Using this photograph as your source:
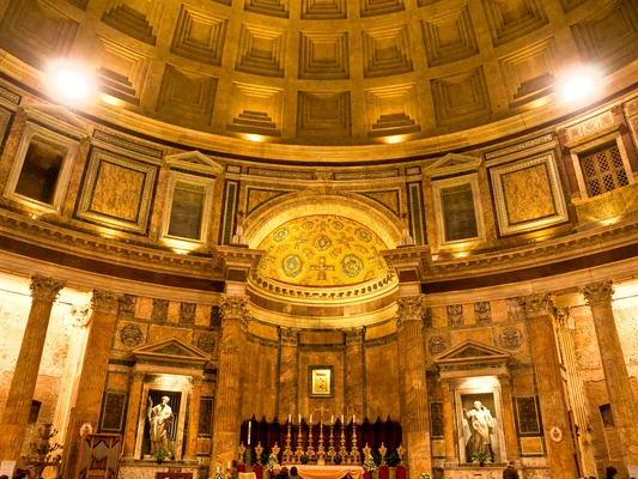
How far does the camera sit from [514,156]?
24.0 metres

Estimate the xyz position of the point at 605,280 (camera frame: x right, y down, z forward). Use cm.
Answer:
(1047, 151, 1990)

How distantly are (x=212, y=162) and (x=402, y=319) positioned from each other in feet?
36.6

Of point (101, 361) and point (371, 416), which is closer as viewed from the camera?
point (101, 361)

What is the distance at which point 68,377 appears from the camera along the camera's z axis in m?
20.9

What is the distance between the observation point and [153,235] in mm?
23117

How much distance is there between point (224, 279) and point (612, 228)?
49.3 feet

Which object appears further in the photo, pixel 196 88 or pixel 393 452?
pixel 196 88

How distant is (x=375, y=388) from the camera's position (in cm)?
2407

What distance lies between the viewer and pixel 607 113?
22.4 metres

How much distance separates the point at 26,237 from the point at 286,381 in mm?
12174

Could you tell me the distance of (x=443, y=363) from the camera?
2094 centimetres

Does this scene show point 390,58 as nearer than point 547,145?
No

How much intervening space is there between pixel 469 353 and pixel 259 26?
60.5 feet

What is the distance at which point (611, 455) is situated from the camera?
72.0 ft

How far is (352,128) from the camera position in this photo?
89.8 ft

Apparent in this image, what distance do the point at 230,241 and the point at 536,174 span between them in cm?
1354

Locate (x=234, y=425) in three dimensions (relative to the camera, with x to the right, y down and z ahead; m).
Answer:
(-3.08, 6.74, 19.73)

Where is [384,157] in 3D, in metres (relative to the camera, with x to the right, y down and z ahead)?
(3.15, -3.92, 26.05)

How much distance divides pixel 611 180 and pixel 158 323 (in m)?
18.9

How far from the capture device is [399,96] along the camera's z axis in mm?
27487
